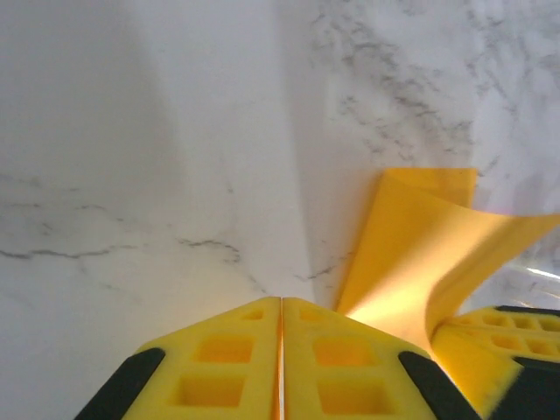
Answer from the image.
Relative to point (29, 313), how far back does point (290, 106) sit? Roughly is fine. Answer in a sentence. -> From the viewpoint, point (290, 106) is farther than point (29, 313) by approximately 3 cm.
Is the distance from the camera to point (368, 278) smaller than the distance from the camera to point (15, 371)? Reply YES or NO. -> NO
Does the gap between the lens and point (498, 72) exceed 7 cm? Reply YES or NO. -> YES
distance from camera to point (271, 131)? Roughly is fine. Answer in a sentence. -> From the lens, point (271, 131) is about 9 cm away.
